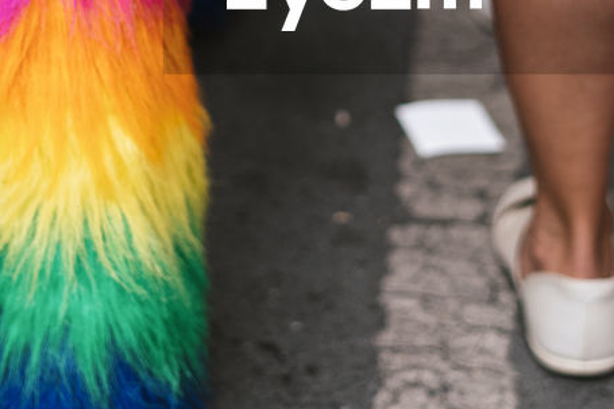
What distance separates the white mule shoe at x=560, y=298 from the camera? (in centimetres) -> Roughly 167.5 centimetres from the viewpoint.
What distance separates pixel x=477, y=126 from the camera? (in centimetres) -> Roughly 196.7 centimetres from the viewpoint.
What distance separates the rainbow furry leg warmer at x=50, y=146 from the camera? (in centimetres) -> Roughly 144.6 centimetres from the viewpoint.
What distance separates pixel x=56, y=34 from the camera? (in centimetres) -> Roughly 143.8 centimetres from the viewpoint.
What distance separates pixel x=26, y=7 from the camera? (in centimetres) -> Roughly 143.2 centimetres from the viewpoint.
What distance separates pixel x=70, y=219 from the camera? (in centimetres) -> Roughly 145.4 centimetres from the viewpoint.
